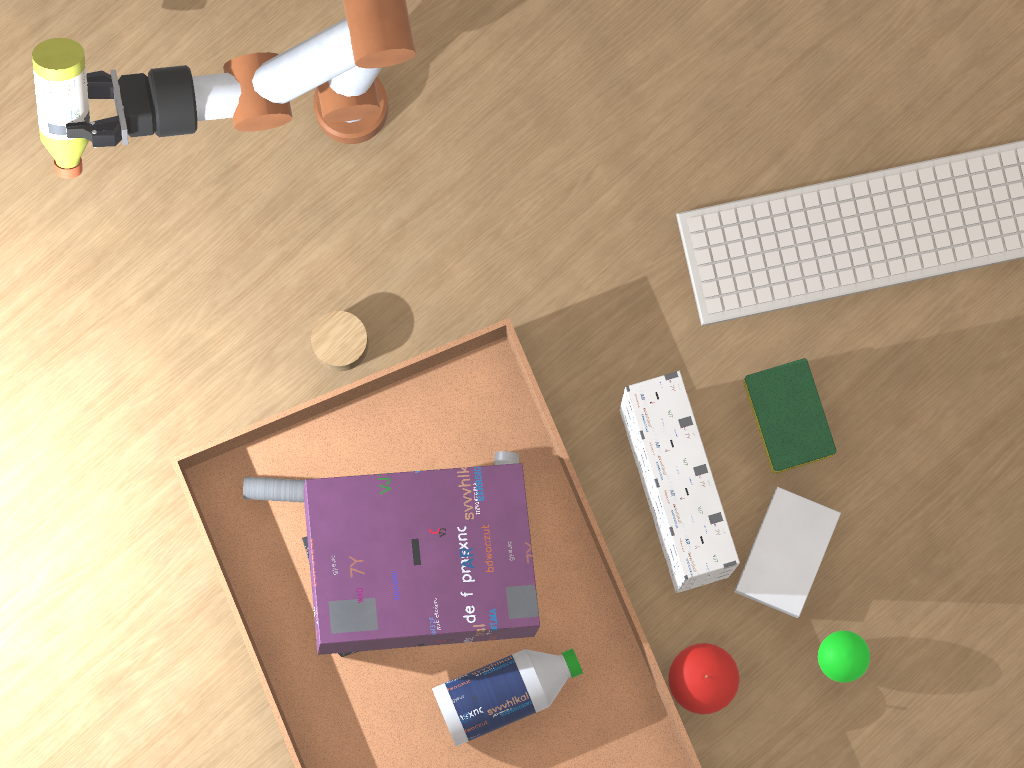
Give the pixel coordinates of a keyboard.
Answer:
(856, 233)

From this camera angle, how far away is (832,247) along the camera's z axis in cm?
323.9

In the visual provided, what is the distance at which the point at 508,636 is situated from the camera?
10.181 ft

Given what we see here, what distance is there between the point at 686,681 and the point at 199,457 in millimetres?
586

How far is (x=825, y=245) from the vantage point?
3.240 metres

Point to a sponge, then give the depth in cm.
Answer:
[789,416], 319.7 cm

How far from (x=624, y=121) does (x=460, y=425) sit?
15.52 inches

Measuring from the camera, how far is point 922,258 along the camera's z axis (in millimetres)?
3237

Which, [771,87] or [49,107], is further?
[771,87]

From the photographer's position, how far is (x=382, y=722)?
3171 mm

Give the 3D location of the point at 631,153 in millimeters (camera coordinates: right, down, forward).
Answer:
(135, -261, 3274)

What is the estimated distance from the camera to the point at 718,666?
311.6 centimetres

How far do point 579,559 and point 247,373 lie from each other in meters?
0.425

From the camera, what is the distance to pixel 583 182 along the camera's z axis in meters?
3.269

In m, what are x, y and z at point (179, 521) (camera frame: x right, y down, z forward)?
(-0.369, 0.152, 3.209)

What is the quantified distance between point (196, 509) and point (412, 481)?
0.790 feet

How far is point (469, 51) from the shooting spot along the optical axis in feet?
10.803
